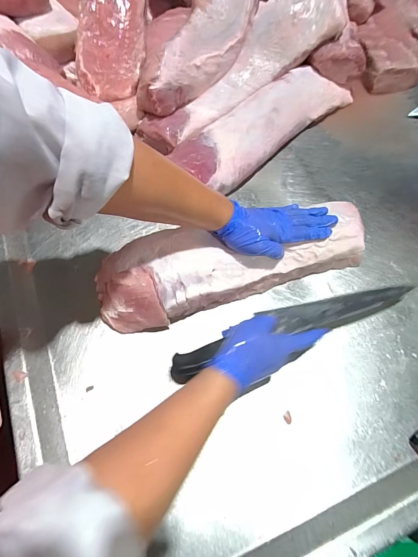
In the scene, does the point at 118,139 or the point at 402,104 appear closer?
the point at 118,139

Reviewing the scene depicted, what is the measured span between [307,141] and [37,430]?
0.682 metres

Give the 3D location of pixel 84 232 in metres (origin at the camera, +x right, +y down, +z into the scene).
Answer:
(-0.207, -0.076, 0.537)

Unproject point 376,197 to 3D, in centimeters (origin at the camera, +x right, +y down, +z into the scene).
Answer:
(31.1, -15.1, 60.1)

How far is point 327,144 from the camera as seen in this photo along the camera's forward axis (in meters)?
0.668

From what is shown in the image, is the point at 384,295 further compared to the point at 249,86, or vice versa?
the point at 249,86

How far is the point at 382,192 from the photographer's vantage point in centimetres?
60.8

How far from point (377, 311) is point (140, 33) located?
0.653 m

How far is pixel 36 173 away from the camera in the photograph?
0.259 metres

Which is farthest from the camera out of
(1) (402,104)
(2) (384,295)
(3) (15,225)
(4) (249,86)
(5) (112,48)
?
(1) (402,104)

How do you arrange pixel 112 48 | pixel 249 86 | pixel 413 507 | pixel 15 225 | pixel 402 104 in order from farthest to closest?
pixel 402 104, pixel 249 86, pixel 112 48, pixel 413 507, pixel 15 225

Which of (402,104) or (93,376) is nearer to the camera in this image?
(93,376)

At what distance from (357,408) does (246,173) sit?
0.412 m

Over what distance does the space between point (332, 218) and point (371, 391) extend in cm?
25.0

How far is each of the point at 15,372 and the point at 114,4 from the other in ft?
2.116

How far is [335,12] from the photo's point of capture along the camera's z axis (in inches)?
23.69

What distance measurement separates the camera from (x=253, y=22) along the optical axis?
25.57 inches

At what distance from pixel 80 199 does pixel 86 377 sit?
0.849ft

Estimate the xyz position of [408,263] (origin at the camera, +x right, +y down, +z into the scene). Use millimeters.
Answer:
(329, -25, 535)

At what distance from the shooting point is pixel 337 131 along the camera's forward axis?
2.251ft

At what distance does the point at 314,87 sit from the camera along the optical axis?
26.24 inches

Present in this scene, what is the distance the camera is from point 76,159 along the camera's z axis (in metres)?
0.262

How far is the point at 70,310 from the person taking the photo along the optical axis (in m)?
0.477
